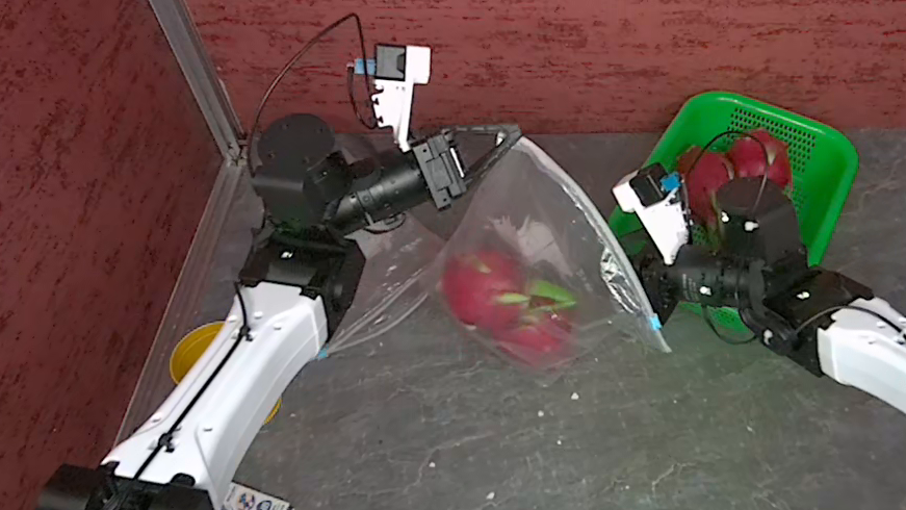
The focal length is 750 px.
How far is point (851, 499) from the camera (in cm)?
88.0
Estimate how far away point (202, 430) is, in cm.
46.6
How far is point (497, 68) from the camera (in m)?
1.152
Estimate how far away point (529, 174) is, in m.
0.719
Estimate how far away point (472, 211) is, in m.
0.769
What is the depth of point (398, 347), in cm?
99.7
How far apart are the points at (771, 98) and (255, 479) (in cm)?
90.5
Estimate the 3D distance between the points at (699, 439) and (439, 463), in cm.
31.5
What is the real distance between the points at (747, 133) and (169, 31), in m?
0.859
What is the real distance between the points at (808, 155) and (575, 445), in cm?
56.9
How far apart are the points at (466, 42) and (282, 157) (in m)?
0.591
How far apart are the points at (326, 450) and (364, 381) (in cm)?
9.5
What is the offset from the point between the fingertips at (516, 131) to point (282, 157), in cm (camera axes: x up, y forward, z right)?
-3.3, -12.7, -17.0
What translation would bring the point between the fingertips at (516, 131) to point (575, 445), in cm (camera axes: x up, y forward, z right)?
-35.8, 21.6, 6.0
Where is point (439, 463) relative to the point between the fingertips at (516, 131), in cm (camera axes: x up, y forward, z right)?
-37.4, 20.1, -10.3
